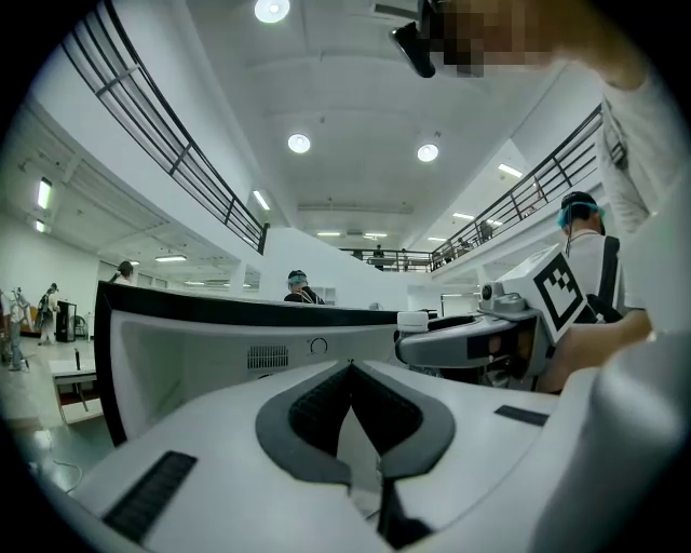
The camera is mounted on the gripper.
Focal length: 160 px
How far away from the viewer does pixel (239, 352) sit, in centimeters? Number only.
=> 26.9
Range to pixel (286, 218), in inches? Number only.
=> 223.2
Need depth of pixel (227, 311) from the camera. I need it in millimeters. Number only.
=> 122
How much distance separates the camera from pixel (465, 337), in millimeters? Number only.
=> 117
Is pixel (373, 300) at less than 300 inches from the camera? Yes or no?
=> yes
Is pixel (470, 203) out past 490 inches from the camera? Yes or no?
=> no
